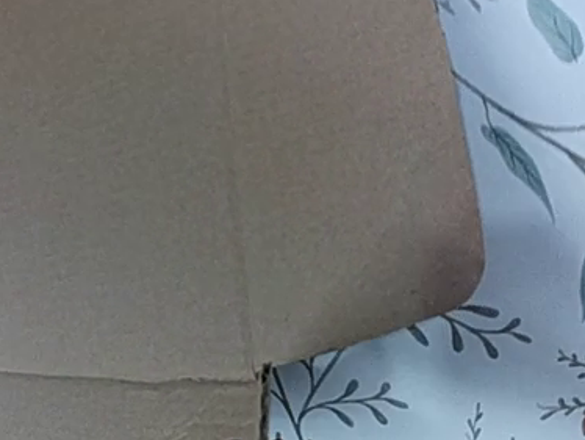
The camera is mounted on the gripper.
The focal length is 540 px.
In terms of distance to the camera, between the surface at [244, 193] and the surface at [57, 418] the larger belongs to the surface at [57, 418].
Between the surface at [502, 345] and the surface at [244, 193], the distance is 3.4 in.
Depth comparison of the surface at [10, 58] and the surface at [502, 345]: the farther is the surface at [10, 58].
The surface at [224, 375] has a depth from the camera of 6.0 in.
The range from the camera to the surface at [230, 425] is 5.9 in.
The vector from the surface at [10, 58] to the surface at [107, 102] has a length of 2.3 in.
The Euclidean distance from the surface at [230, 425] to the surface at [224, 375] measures 0.6 in.
